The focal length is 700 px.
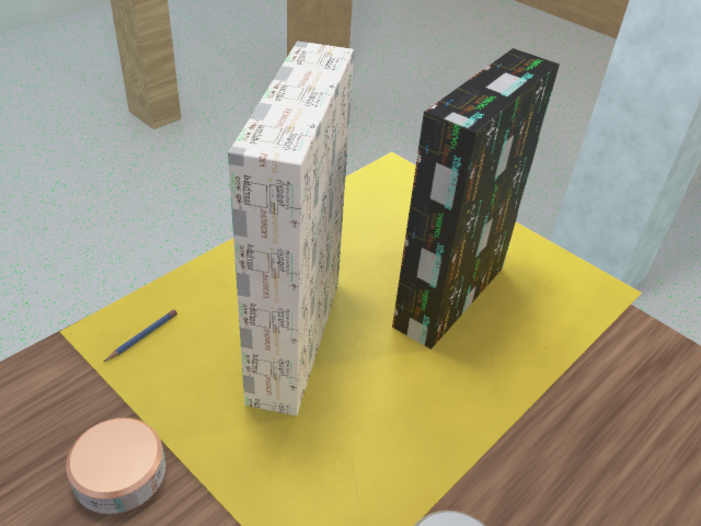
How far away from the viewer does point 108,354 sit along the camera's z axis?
76.6cm

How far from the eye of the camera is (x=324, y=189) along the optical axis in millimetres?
639

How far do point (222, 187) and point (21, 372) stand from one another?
5.695 ft

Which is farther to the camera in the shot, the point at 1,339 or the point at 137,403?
the point at 1,339

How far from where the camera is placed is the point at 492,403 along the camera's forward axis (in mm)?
748

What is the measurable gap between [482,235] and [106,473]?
44.6cm

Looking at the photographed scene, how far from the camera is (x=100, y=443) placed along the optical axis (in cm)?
64.7

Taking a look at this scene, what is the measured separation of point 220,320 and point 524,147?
0.393 m

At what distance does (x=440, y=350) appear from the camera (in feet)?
2.626

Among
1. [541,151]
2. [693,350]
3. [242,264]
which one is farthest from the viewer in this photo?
[541,151]

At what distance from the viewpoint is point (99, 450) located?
0.641 m

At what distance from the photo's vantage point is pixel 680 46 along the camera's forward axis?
1589mm

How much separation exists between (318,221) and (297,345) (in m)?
0.117

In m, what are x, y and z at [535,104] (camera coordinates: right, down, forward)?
(0.188, -0.162, 0.712)

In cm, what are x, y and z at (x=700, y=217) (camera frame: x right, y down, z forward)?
(124.3, -16.1, 247.8)

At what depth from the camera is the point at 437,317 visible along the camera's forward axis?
764 millimetres

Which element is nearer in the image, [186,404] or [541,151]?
[186,404]

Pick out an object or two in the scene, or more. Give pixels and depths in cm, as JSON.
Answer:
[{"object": "can", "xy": [116, 466], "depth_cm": 63.0}, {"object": "box", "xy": [289, 220], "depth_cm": 55.1}, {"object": "pencil", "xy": [142, 334], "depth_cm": 78.2}]
